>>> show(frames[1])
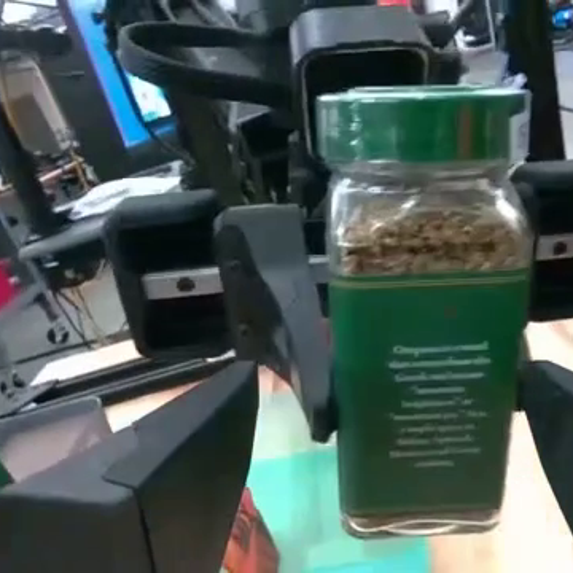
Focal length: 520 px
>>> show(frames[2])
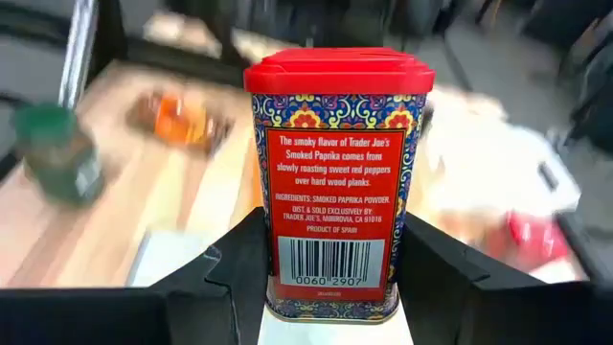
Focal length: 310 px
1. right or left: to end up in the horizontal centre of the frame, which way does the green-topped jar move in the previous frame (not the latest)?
Left.
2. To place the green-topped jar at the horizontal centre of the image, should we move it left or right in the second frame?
Right.
